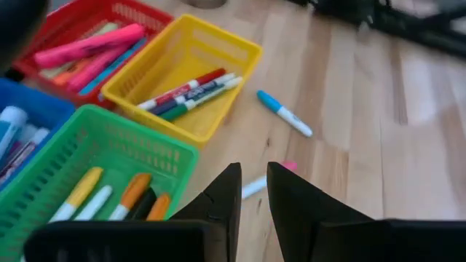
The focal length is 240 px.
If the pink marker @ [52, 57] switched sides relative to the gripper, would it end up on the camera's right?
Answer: yes
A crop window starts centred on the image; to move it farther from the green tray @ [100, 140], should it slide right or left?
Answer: right
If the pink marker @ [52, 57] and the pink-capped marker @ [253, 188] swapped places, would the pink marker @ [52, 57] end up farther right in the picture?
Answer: yes
